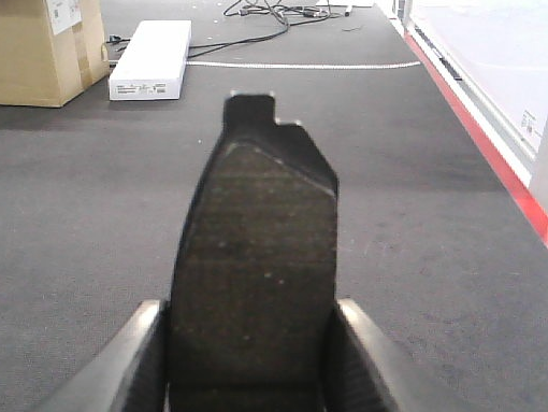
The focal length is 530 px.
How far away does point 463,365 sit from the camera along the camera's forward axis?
463 millimetres

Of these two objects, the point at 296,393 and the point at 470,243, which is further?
the point at 470,243

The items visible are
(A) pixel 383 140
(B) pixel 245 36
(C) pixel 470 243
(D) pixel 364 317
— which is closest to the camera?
(D) pixel 364 317

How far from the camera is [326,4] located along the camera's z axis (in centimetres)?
200.0

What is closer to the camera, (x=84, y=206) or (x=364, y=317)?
(x=364, y=317)

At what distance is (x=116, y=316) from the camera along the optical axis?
0.505 metres

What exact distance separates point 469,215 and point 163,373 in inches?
24.98

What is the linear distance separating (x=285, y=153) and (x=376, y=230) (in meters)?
0.546

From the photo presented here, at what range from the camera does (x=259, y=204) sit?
0.117 m

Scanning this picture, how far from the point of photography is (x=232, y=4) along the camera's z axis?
6.500 ft

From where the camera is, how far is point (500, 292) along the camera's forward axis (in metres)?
0.551

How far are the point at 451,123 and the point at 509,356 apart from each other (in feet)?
1.863

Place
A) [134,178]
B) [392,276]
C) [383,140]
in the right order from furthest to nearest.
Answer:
[383,140] → [134,178] → [392,276]

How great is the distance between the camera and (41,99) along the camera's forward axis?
1.002 m

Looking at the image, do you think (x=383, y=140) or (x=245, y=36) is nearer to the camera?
(x=383, y=140)

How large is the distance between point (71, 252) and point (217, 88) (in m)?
0.623

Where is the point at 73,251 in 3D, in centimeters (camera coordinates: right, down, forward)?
(-22.8, 5.2, 59.9)

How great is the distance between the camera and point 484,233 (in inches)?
25.41

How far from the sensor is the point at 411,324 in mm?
506

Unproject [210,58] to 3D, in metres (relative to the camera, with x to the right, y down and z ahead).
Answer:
(-0.162, -0.374, 1.348)

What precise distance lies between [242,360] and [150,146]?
30.29 inches

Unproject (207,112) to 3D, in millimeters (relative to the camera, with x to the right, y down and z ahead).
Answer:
(-125, -178, 1006)

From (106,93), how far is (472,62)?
2.458 feet
